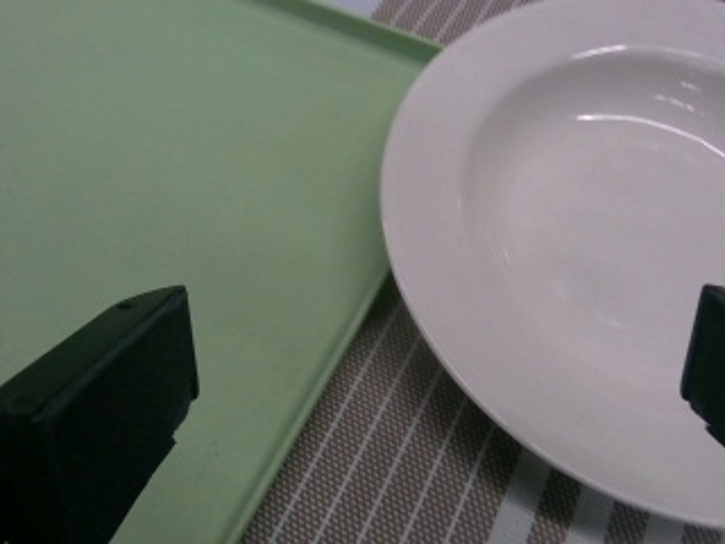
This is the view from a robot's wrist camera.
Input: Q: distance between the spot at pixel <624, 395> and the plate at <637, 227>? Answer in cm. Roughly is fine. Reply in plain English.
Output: It's about 7 centimeters.
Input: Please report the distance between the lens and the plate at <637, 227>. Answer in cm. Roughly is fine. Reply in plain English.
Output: 20 centimeters, roughly.
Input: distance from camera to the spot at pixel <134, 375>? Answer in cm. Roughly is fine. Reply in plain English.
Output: The spot at pixel <134, 375> sits about 7 centimeters away.
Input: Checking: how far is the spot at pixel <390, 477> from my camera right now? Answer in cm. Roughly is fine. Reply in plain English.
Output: I'd say 17 centimeters.
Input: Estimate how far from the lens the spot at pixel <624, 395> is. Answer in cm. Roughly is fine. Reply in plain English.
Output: Approximately 16 centimeters.
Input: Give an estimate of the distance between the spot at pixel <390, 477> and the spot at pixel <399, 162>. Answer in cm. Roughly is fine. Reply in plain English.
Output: Somewhere around 11 centimeters.
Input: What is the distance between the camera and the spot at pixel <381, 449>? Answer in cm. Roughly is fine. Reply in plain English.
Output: Estimated at 17 centimeters.
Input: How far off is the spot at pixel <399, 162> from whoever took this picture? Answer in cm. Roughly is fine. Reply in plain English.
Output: It's about 18 centimeters away.
